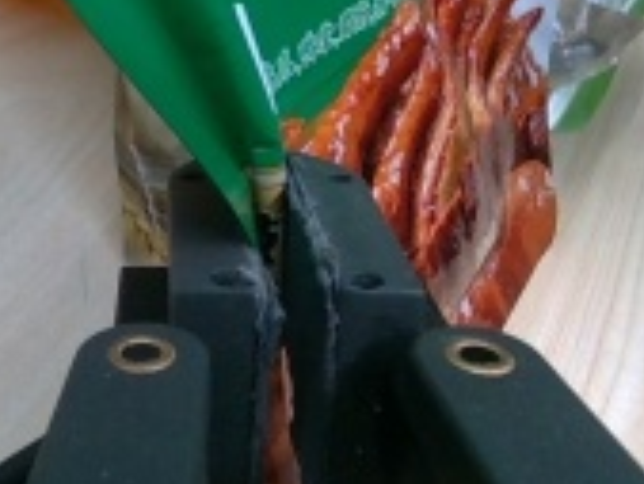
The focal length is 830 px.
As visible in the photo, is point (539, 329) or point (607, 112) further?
point (607, 112)

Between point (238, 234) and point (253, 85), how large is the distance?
0.054 ft

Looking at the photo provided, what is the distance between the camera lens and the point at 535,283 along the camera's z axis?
229 millimetres

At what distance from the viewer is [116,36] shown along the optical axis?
0.077m

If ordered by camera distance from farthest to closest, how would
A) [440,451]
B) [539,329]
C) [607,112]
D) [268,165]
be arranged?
[607,112]
[539,329]
[268,165]
[440,451]

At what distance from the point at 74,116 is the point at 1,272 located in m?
0.053

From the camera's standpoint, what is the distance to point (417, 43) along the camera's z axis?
139mm

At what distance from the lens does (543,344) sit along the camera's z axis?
217 mm

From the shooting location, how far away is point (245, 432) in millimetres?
84

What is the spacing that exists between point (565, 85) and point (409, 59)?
0.116 m

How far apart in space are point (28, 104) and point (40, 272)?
53 millimetres

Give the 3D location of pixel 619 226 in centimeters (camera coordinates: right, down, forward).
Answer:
(8.4, -0.5, 25.6)

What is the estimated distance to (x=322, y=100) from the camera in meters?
0.122

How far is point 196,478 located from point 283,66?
0.210 ft

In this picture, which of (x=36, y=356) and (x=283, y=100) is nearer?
(x=283, y=100)

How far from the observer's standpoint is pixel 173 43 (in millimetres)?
82

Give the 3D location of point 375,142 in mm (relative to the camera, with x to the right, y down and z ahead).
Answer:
(8, -16, 132)

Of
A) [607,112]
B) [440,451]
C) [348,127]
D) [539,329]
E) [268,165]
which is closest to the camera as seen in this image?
[440,451]

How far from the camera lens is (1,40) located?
216 millimetres

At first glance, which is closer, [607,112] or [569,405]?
[569,405]

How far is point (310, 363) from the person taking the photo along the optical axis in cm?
8.6

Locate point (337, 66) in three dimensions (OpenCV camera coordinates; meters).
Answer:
(0.002, -0.026, 0.123)

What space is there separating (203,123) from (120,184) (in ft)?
0.386
